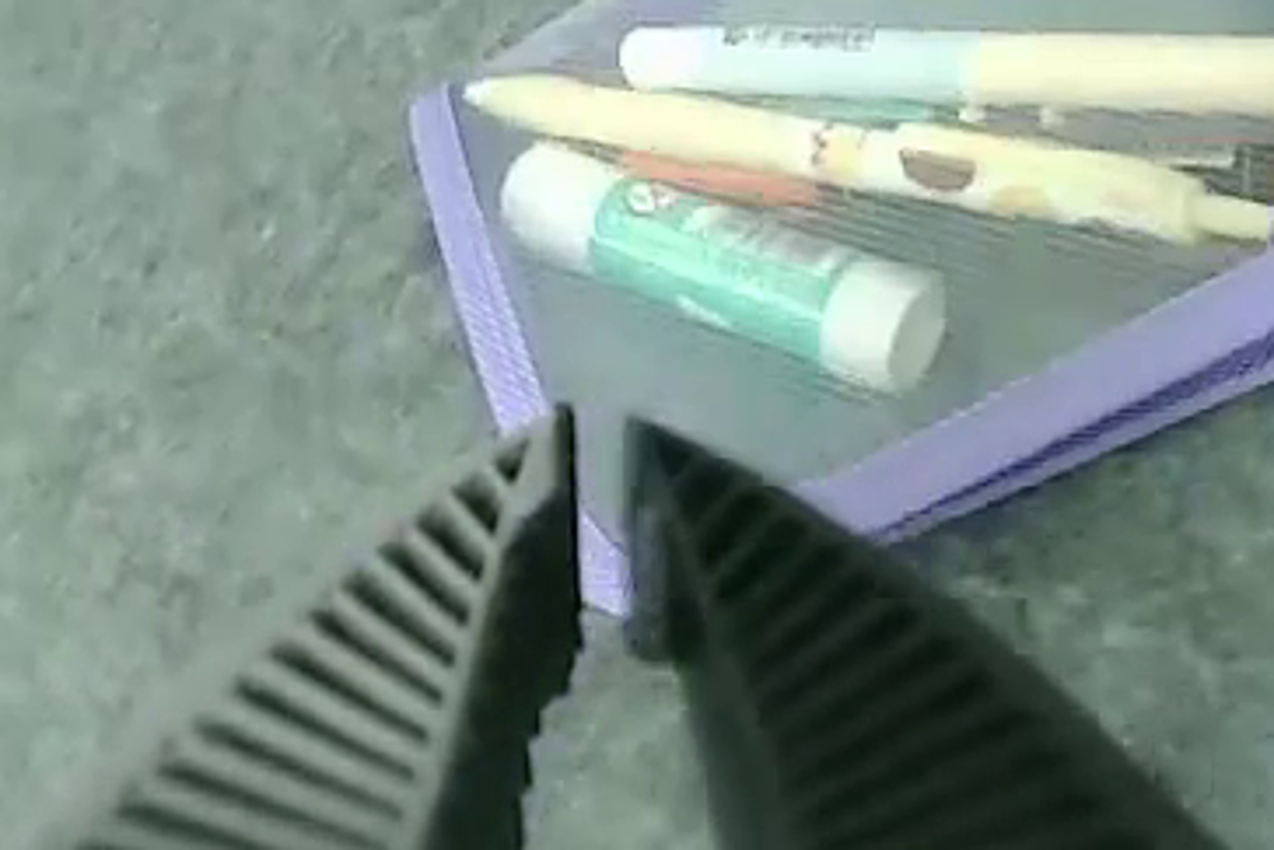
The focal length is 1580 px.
Q: What's the glue stick at (743, 274)'s width, in centimetres? A rough figure will do.
A: 2 cm
Q: Looking at this photo, what's the depth of the glue stick at (743, 274), in centimetres? A rough figure will do.
A: 26 cm
